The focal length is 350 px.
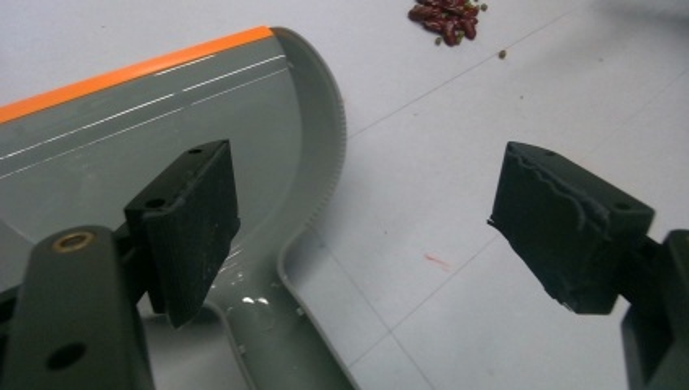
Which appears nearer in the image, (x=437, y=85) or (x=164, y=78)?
(x=164, y=78)

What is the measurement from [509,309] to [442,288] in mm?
34

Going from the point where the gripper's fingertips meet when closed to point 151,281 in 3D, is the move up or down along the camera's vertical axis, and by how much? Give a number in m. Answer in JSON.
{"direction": "down", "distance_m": 0.023}

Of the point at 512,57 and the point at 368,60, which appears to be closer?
the point at 368,60

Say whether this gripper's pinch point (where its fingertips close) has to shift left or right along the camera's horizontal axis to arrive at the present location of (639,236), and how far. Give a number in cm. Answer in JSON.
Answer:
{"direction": "right", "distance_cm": 5.4}

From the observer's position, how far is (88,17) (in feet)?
0.69

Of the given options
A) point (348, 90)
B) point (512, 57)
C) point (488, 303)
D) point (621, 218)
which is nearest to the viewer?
point (621, 218)

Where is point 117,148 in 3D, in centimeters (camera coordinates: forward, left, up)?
(17.8, 11.5, 2.4)

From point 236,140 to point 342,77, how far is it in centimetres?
7.7

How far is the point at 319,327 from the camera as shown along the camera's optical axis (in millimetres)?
147

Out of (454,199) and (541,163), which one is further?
(454,199)

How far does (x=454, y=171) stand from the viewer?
0.654 feet

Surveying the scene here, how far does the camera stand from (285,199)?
17.9 centimetres

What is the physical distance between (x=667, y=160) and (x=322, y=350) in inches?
9.65

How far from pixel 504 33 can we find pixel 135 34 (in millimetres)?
250

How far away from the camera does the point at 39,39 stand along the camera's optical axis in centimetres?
19.9

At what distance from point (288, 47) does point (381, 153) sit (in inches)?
3.50

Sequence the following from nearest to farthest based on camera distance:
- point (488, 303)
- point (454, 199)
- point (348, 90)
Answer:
point (488, 303) → point (454, 199) → point (348, 90)

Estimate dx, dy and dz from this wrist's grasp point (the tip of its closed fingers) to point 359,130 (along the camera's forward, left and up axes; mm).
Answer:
(96, -4, 32)

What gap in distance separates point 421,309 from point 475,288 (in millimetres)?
30

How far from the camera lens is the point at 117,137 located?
18.0cm

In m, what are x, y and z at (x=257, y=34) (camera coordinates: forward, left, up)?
(0.219, 0.054, 0.100)

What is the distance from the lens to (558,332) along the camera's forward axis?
16.6 centimetres

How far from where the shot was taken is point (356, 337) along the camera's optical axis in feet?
0.51

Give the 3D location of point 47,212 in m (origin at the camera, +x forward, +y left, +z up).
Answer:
(0.159, 0.135, -0.008)

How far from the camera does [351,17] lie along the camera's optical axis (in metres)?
0.24

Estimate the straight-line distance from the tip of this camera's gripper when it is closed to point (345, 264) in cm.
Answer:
7.1
